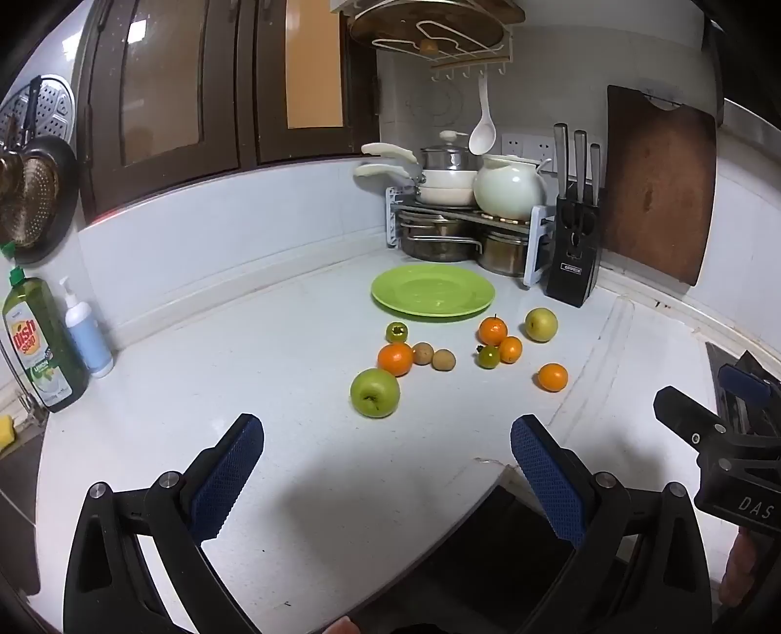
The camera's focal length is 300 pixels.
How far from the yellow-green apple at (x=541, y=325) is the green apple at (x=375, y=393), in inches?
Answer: 10.0 inches
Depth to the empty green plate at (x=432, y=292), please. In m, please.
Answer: 0.541 meters
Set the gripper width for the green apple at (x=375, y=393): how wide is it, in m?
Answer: 0.048 meters
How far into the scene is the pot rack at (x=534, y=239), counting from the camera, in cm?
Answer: 48.2 centimeters
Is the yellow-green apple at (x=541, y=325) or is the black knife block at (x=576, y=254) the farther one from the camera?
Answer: the black knife block
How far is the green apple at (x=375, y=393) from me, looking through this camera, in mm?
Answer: 278 millimeters
